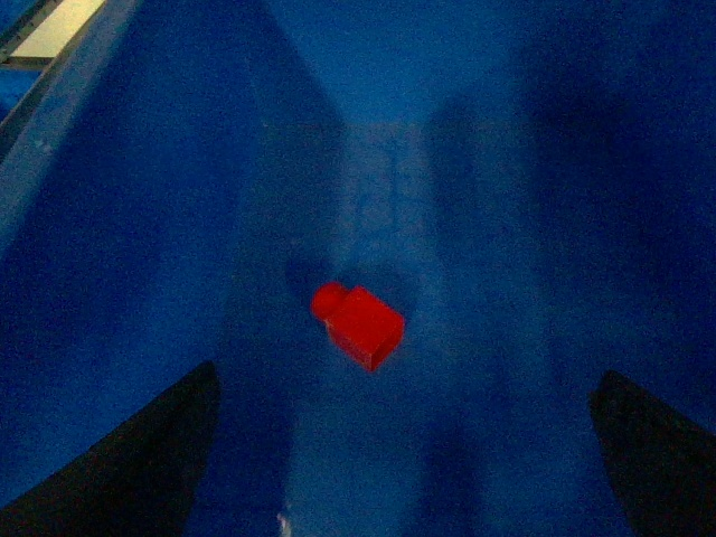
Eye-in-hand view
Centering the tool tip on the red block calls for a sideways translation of 1.5 centimetres left.
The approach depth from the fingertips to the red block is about 14.1 centimetres.
